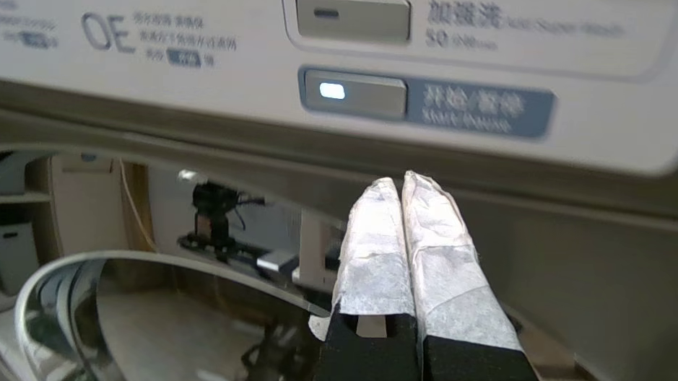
How much length does the lit start button at column 354, row 93 have?
A: 3.0 cm
B: 0.6 cm
C: 1.7 cm
D: 1.0 cm
A
Any idea how wide the lit start button at column 354, row 93 is?
A: 2.5 cm
B: 1.2 cm
B
For this image, determine the depth of the lit start button at column 354, row 93.
A: 13.2 cm
B: 21.9 cm
C: 8.0 cm
A
